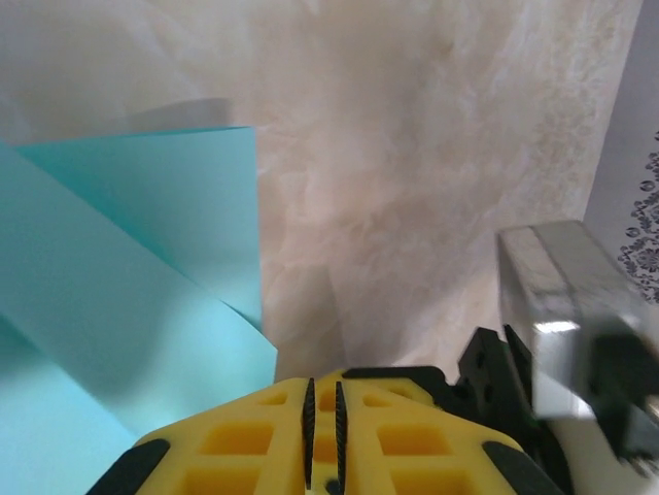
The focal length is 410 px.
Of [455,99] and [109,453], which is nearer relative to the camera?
[109,453]

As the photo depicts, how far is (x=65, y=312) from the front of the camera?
0.294 ft

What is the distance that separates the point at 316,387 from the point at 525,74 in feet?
0.734

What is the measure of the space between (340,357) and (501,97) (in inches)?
6.78

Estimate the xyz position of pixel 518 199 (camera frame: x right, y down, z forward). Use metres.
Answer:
(0.144, -0.038, 0.296)

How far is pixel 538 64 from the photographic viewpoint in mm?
257

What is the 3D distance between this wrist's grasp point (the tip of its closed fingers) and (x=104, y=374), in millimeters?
55

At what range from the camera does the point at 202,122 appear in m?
0.105

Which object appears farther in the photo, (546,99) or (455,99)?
(546,99)

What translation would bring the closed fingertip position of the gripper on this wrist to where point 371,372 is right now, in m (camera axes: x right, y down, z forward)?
(0.018, 0.012, 0.061)

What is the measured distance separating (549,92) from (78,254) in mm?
312

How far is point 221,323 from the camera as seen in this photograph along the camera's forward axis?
124 mm

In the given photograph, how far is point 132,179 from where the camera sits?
9.4cm

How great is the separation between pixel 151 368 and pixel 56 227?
4.6cm

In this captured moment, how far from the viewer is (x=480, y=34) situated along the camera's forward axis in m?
0.195

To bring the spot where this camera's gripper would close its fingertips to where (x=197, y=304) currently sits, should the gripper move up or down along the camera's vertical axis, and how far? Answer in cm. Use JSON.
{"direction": "up", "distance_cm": 1.9}

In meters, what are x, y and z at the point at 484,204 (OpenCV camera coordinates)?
(0.101, -0.029, 0.252)

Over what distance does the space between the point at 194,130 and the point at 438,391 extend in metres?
0.118

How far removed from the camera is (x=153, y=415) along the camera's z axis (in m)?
0.113

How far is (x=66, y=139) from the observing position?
8.4 centimetres

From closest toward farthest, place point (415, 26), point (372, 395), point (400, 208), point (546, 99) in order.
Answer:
point (372, 395), point (415, 26), point (400, 208), point (546, 99)

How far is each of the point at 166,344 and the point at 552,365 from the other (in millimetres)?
100

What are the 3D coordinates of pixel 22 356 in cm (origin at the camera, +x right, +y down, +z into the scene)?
(-6.6, 2.3, 8.8)

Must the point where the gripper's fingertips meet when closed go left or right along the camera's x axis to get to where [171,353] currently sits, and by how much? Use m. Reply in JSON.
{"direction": "left", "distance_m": 0.043}

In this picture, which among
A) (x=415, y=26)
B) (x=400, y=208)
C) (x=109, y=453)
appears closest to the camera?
(x=109, y=453)

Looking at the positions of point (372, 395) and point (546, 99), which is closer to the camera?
point (372, 395)

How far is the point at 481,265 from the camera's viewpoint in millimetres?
276
